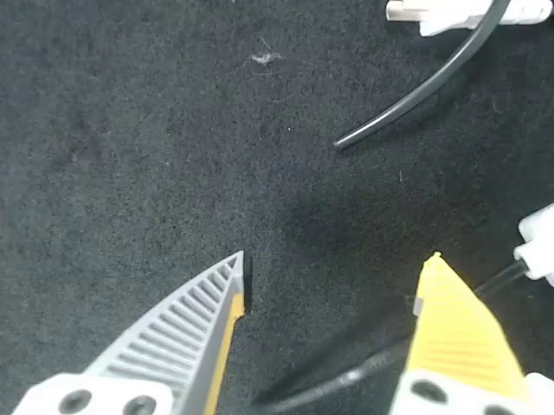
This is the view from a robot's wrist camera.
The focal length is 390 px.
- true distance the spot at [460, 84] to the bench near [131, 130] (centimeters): 12
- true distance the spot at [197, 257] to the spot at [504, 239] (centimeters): 12
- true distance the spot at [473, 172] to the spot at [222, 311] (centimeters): 11
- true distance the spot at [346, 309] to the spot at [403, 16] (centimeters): 11
